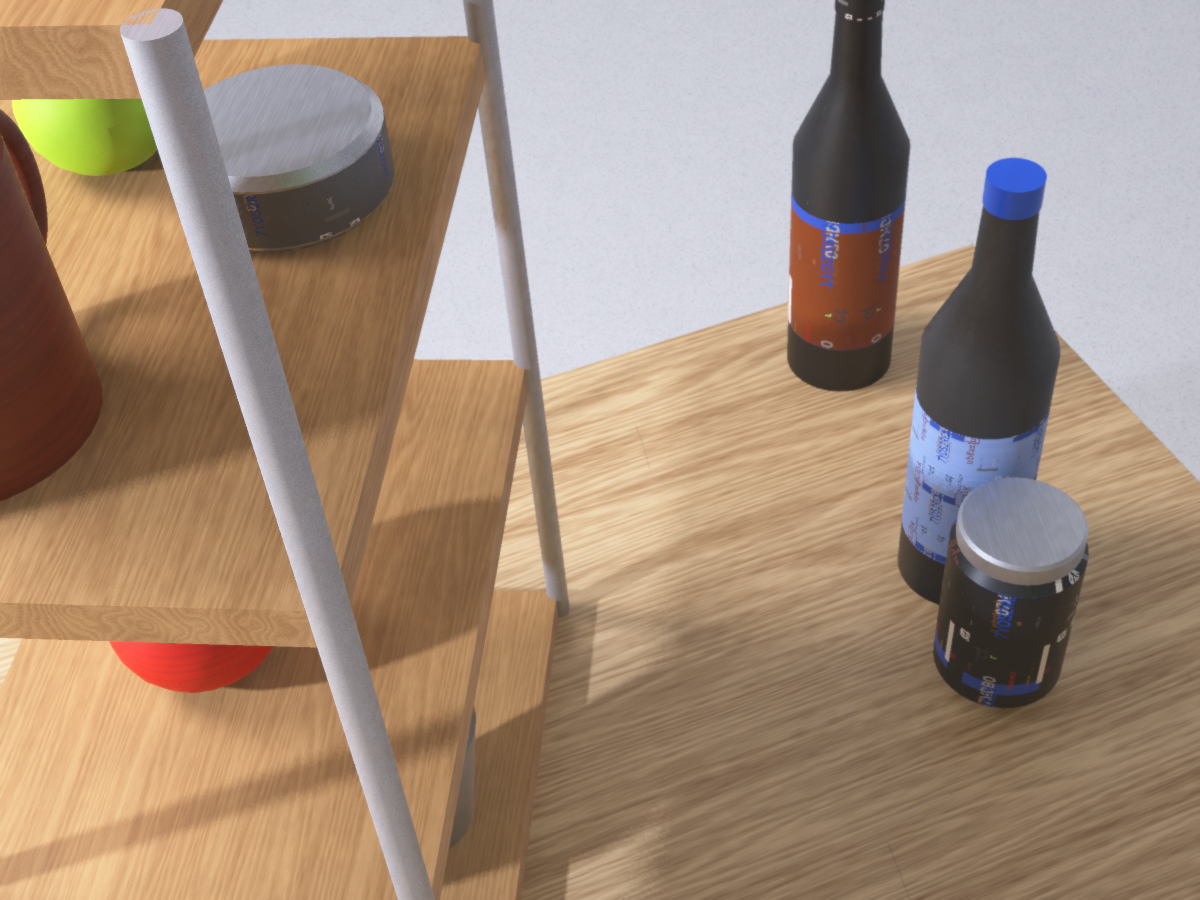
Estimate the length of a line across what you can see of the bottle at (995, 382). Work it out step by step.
Actual size ≈ 7.3 cm
Endpoints: (918, 374), (1053, 389)
Size in the image = √((1053 − 918)² + (389 − 374)²) = 136 px
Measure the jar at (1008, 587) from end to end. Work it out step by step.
Actual size ≈ 13.9 cm
Endpoints: (981, 704), (1034, 480)
Size in the image = √((1034 − 981)² + (704 − 480)²) = 230 px
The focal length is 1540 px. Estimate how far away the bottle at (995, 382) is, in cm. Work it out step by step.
Distance from the camera = focal length × actual size / size in the image = 1540 × 7.3 / 136 = 82.7 cm
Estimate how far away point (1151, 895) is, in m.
0.820
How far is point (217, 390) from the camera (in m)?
0.536
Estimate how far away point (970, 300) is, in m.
0.822
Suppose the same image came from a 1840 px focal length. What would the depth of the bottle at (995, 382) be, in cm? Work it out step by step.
Distance from the camera = focal length × actual size / size in the image = 1840 × 7.3 / 136 = 98.8 cm
